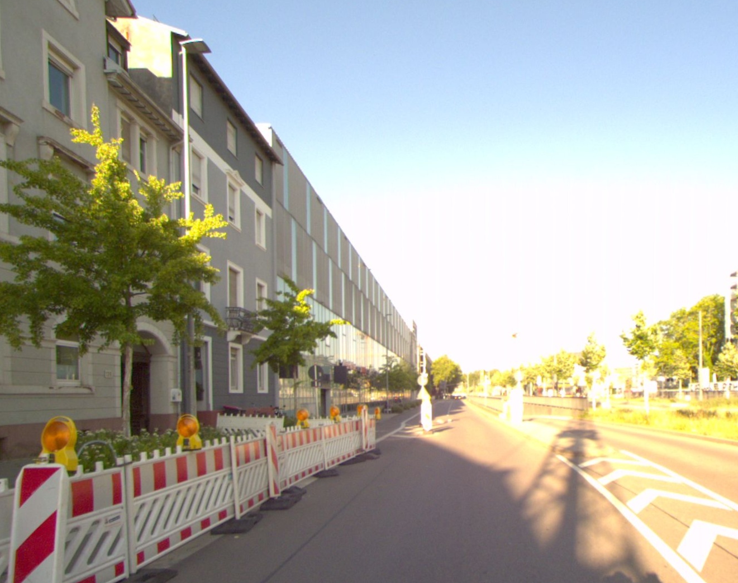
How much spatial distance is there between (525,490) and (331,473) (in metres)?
4.46

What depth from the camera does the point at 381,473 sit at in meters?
10.9

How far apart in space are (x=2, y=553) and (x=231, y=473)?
10.3 ft

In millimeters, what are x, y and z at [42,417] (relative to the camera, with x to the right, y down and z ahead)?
(-7902, 3297, 14296)

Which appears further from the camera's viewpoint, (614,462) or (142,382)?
(142,382)

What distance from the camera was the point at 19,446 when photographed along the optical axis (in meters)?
13.5

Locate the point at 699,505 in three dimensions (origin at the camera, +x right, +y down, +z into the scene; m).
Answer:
(4.56, 2.87, 5.90)

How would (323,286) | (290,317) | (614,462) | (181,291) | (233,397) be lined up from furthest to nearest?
(323,286)
(233,397)
(290,317)
(181,291)
(614,462)

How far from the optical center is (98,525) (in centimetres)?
421

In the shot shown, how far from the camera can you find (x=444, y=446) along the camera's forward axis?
1583 centimetres

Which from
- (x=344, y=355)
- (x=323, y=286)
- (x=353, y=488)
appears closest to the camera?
(x=353, y=488)

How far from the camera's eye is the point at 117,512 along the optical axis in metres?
4.40

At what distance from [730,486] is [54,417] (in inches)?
622

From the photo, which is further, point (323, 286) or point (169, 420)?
point (323, 286)

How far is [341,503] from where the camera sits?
7.96 meters

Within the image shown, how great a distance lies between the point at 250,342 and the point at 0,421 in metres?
13.7

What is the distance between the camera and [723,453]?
10.7m

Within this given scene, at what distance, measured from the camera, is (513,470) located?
33.3 feet

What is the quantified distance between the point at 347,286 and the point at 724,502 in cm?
4712

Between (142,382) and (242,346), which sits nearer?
(142,382)

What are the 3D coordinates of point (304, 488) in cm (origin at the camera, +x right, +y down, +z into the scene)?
(-120, 373, 961)

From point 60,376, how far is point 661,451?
16186 mm

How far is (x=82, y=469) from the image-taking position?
9.69m
